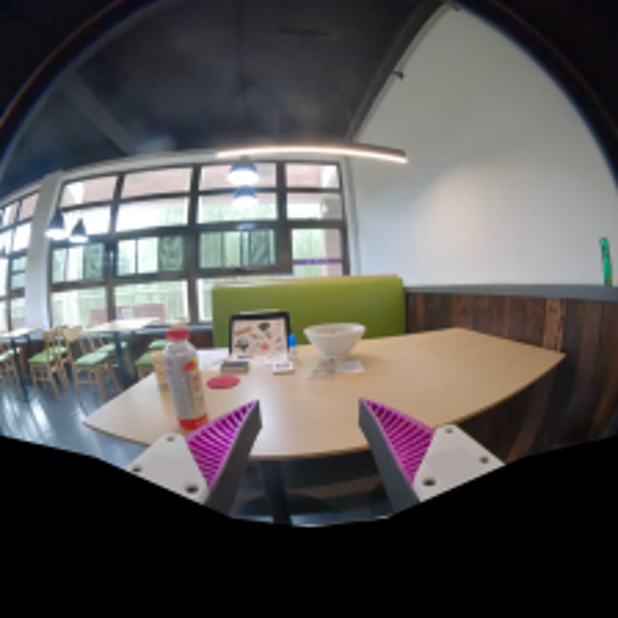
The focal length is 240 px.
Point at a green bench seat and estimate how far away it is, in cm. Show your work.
Location: (310, 299)
Edges: (212, 313), (403, 307)
Apparent size = sqrt((403 - 212)^2 + (313 - 307)^2) = 191 px
Real size ≈ 127.6 cm
Distance = focal length * real size / apparent size = 240 * 127.6 / 191 = 160.3 cm
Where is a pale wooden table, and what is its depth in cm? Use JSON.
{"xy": [360, 387], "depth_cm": 52.2}
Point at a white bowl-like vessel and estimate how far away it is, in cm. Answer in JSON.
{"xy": [335, 346], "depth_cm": 71.7}
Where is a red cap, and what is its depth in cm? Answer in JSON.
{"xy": [177, 335], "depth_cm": 35.0}
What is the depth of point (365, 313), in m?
1.559
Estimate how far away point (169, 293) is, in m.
2.953
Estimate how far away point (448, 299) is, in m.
1.144
